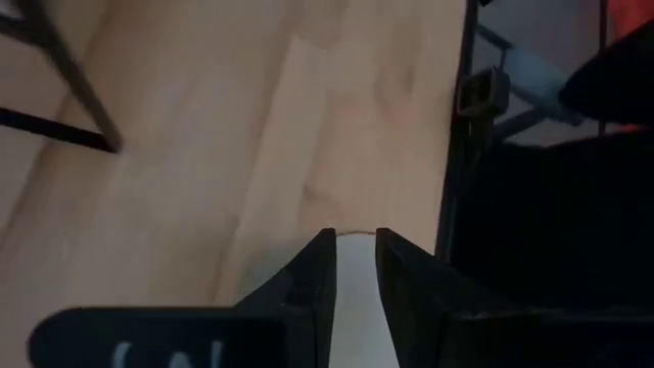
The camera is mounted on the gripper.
The white mug at [354, 276] lies roughly 0.06 meters from the fingertips.
